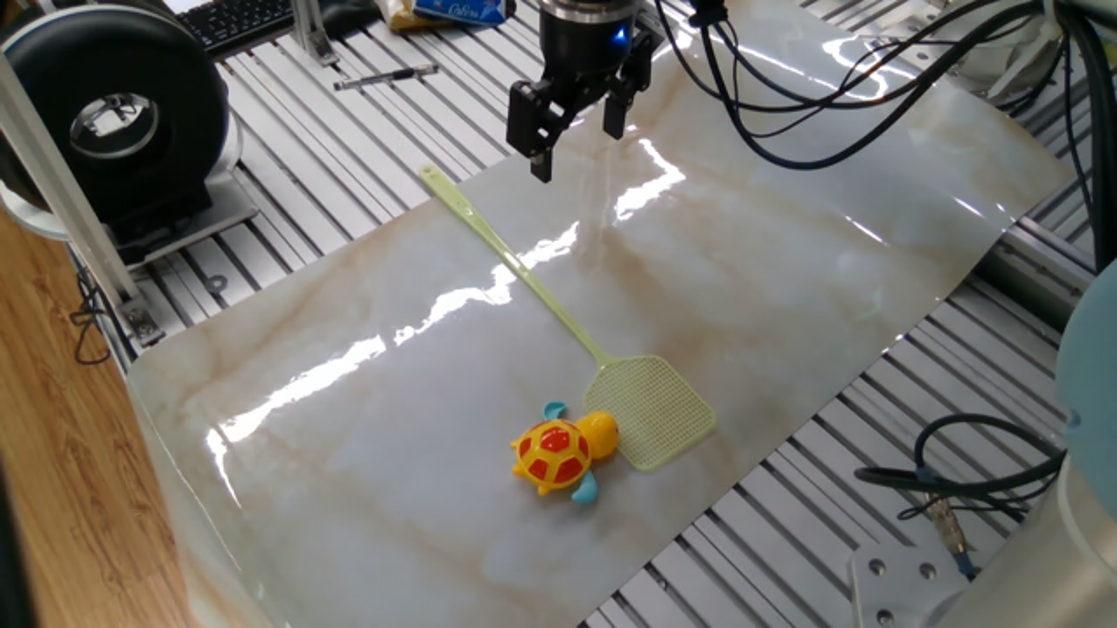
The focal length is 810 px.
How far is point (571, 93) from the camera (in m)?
0.664
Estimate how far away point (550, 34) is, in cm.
62.3
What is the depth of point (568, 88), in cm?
65.8
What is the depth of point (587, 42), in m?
0.614
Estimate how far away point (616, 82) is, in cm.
68.9
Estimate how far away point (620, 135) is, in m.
0.755
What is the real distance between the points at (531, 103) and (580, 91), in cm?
4.7
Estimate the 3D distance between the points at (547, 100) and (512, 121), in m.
0.043
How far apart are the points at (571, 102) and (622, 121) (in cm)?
9.2
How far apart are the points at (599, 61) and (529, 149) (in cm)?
9.2
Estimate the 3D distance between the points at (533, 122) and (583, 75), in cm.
5.9
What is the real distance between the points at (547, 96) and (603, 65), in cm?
7.0
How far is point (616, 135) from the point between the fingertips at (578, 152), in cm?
4.3
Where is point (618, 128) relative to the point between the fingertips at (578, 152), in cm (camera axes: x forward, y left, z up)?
0.5, -3.7, 2.4
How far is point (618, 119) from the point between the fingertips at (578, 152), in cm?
4.8
